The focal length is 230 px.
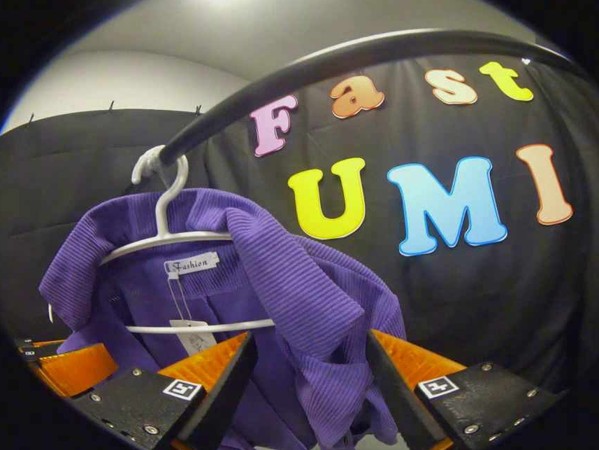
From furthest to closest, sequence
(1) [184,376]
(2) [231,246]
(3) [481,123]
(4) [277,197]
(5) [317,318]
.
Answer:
(4) [277,197] > (3) [481,123] > (2) [231,246] > (5) [317,318] > (1) [184,376]

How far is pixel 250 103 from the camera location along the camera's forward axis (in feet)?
0.319

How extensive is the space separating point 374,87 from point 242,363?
3.383 ft

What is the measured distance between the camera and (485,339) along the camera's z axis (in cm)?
47.0

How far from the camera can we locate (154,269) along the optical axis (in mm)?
190

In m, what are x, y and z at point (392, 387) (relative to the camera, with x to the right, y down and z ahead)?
(0.042, 0.086, 0.072)

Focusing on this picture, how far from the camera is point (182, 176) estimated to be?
0.164 metres

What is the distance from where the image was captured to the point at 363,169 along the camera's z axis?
2.555ft

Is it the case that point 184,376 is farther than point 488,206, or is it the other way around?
point 488,206

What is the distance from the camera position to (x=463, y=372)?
0.055 metres

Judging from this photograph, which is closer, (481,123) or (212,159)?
(481,123)

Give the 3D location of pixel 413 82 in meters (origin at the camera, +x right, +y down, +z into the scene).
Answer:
(0.432, -0.641, 0.625)

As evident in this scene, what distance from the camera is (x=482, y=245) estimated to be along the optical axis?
514 millimetres

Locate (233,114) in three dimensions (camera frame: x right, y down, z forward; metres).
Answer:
(-0.036, -0.067, 0.103)

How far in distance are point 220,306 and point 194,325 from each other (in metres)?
0.037

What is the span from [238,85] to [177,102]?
1293 millimetres

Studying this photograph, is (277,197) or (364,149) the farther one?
(277,197)

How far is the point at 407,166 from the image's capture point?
2.184 ft

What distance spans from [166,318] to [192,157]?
1.382m

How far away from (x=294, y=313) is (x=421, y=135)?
773 millimetres

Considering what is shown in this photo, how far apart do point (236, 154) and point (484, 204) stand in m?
1.239

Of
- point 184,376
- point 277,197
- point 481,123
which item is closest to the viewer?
point 184,376

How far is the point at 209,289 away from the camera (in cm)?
19.2
